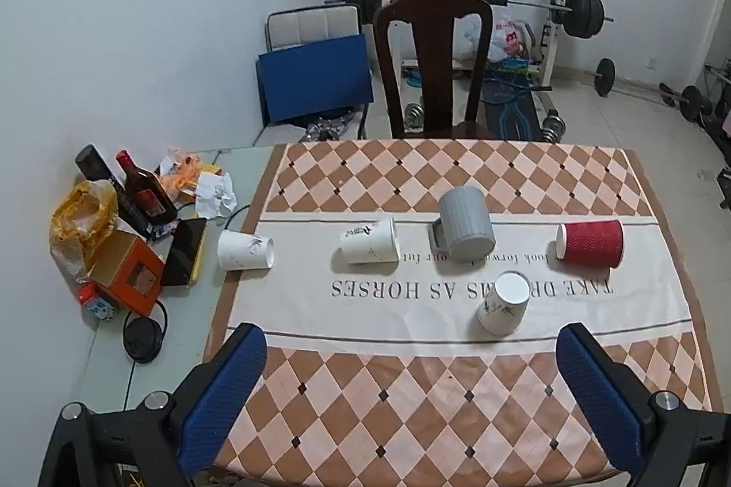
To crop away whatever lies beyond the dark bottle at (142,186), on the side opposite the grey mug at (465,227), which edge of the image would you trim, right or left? left
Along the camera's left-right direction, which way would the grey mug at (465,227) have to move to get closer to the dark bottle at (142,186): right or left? left
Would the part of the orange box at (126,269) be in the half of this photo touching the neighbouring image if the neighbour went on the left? yes
